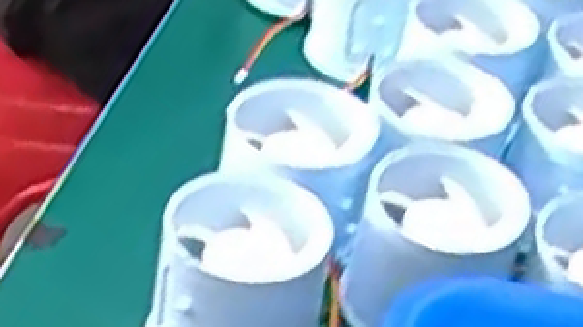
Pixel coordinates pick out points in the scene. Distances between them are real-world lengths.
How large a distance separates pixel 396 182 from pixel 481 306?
4.55 inches

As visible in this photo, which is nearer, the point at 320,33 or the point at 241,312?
the point at 241,312

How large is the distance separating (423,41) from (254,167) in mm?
131

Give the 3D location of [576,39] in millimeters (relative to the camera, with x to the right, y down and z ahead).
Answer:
(119, -52, 535)

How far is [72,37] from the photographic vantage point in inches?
38.92

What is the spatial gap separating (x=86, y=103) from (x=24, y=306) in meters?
0.310

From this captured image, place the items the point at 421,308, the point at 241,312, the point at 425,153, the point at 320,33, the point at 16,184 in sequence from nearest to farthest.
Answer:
the point at 421,308
the point at 241,312
the point at 425,153
the point at 320,33
the point at 16,184

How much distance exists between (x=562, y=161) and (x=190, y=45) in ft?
0.716

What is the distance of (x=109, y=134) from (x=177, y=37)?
7.9 cm

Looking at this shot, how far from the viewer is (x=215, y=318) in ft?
1.240

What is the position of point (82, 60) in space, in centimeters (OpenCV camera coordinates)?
(-16.4, -8.1, 98.9)

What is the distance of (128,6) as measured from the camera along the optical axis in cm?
92.8

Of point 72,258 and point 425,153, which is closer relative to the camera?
point 425,153

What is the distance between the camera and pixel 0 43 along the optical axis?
1.043 m

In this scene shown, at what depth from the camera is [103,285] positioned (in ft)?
2.272

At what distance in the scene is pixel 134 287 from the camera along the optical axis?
68.2cm

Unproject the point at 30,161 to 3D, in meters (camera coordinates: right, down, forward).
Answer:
(-0.217, -0.002, 1.048)

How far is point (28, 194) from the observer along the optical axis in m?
1.059

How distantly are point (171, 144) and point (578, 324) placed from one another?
335 mm

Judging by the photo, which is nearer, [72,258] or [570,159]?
[570,159]

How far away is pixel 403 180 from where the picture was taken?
17.04 inches

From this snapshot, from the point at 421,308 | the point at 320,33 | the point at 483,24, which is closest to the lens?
the point at 421,308

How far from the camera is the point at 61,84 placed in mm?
1016
